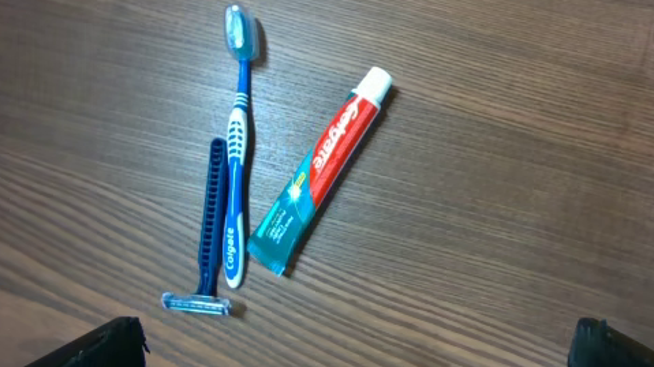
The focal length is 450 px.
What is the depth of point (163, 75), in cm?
32.0
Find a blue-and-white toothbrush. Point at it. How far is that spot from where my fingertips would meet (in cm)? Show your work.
Where the fingertips would meet: at (354, 339), depth ≈ 9.5 cm
Blue-and-white toothbrush: at (242, 40), depth ≈ 29.6 cm
Ahead = object depth − fingertip depth = 29.6 − 9.5 = 20.1 cm
Right of the fingertips ≈ -7.7 cm
Down from the fingertips ≈ -12.9 cm
Distance = √(ahead² + right² + down²) = √(20.1² + (-7.7)² + (-12.9)²) = 25.1 cm
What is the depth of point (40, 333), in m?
0.300
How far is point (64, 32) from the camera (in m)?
0.335
